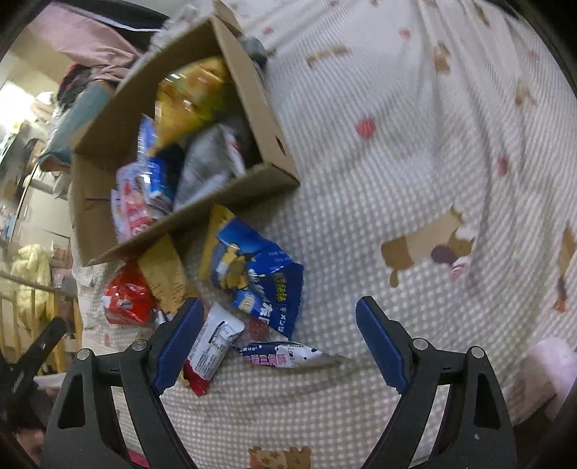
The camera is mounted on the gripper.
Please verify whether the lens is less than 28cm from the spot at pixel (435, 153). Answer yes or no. yes
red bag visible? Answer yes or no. yes
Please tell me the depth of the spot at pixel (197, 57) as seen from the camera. 17.0cm
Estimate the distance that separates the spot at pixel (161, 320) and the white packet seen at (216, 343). 7.0cm
